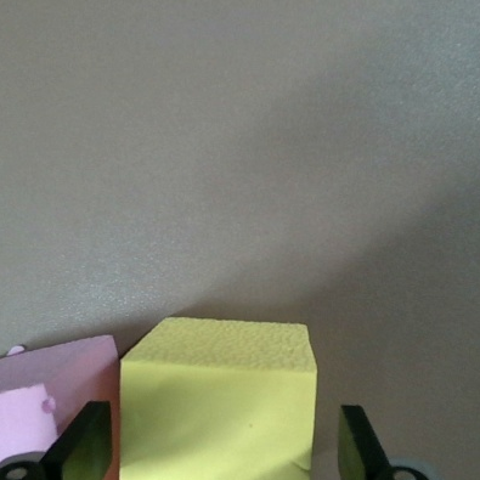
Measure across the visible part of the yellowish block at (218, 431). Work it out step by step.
Real size: about 5.9 cm
Edge pixels: (121, 431), (312, 432)
Size in pixels = sqrt((312 - 121)^2 + (432 - 431)^2) = 191 px
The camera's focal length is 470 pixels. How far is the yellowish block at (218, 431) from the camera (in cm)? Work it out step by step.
Distance from the camera = focal length * real size / size in pixels = 470 * 5.9 / 191 = 14.5 cm
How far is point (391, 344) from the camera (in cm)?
19.8
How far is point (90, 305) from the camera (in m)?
0.203
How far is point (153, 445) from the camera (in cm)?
14.5
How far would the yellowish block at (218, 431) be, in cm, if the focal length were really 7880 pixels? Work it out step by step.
Distance from the camera = focal length * real size / size in pixels = 7880 * 5.9 / 191 = 243.4 cm
